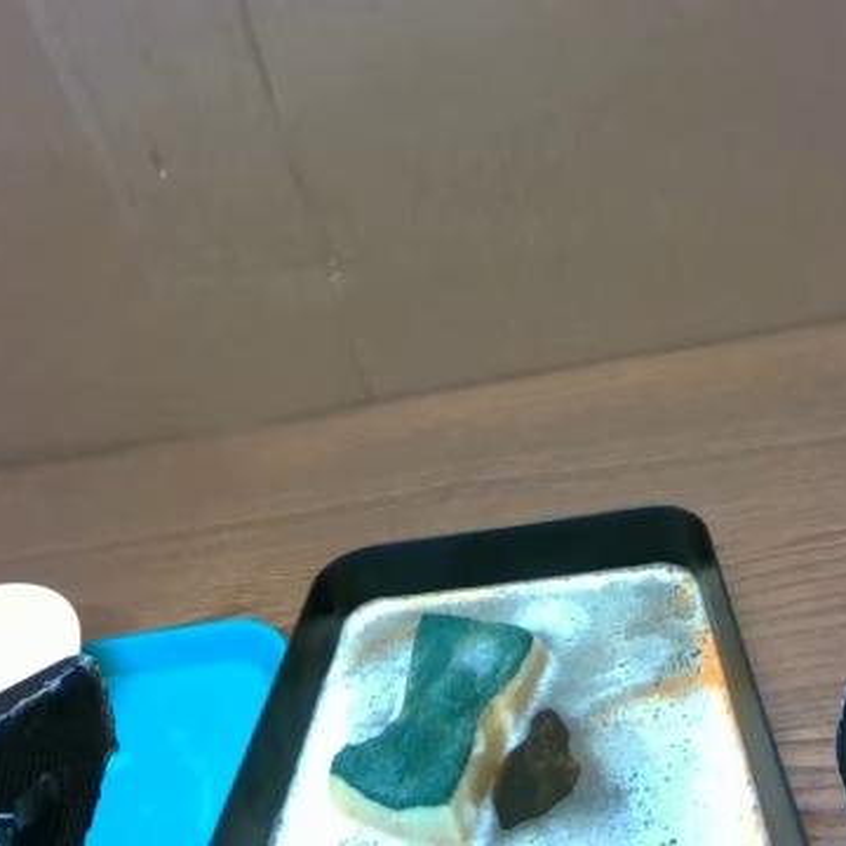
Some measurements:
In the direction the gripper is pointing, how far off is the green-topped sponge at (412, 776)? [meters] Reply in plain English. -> Ignoring sideways offset, the green-topped sponge at (412, 776) is ahead of the fingertips along the tool axis by 0.12 meters.
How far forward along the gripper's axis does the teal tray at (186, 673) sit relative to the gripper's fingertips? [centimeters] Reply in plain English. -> Only counting the approach direction, the teal tray at (186, 673) is forward of the fingertip plane by 23 centimeters.
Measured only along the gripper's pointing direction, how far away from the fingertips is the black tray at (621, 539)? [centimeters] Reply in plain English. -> Ignoring sideways offset, the black tray at (621, 539) is ahead of the fingertips along the tool axis by 24 centimeters.
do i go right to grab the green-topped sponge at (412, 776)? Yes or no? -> No
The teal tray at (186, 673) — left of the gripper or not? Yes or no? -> Yes
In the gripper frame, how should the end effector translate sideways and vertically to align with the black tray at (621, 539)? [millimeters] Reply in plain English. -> To center the black tray at (621, 539) on the tool axis, the gripper moves 71 millimeters right and 133 millimeters down.
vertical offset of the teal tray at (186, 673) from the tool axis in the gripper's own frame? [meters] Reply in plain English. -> The up/down offset of the teal tray at (186, 673) from the tool axis, in the gripper's frame, is 0.21 meters down.
